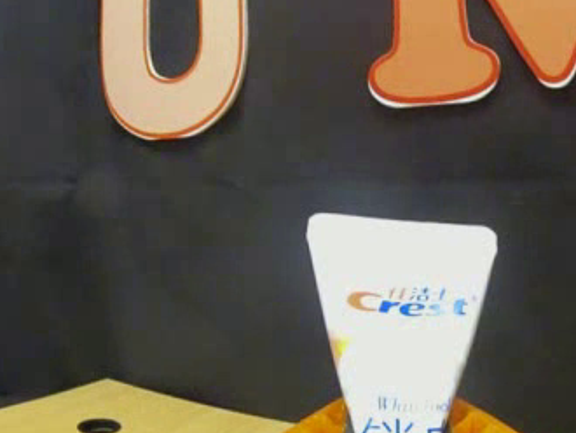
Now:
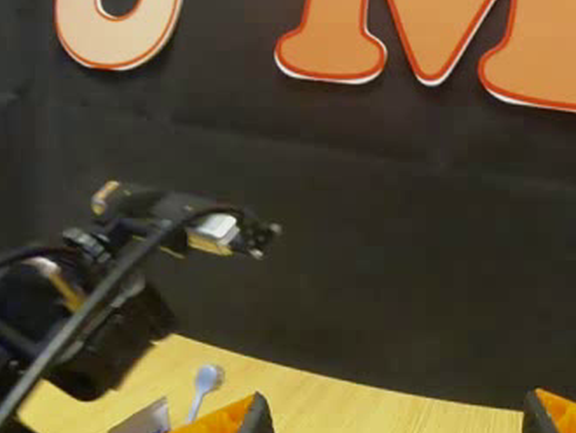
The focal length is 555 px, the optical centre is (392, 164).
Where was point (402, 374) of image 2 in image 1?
[575, 429]
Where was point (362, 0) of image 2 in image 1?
[458, 7]
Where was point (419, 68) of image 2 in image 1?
[541, 71]
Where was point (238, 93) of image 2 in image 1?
[328, 140]
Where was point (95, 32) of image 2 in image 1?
[152, 99]
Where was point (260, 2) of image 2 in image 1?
[337, 32]
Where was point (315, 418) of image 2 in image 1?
out of view
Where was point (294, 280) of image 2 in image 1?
hidden
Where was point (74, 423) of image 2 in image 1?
out of view
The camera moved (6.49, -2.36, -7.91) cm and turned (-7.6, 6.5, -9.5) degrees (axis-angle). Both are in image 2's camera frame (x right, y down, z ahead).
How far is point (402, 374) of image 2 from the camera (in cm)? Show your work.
In image 1: (575, 429)
Lens distortion: too large to triangulate
Depth ~ 58.7 cm
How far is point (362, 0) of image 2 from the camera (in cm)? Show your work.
In image 1: (458, 7)
Lens distortion: too large to triangulate
Depth ~ 51.4 cm
